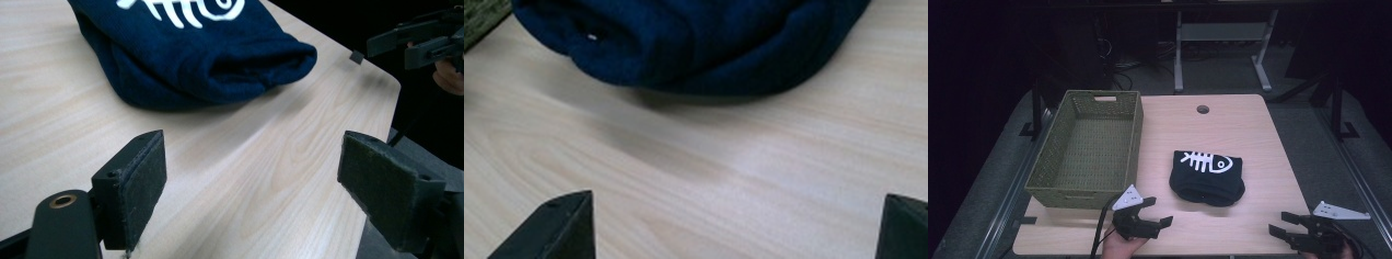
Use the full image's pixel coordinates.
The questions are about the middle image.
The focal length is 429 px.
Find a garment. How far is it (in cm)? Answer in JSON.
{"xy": [701, 11], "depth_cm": 19.1}
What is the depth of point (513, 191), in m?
0.24
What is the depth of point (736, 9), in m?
0.19
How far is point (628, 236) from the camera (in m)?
0.19
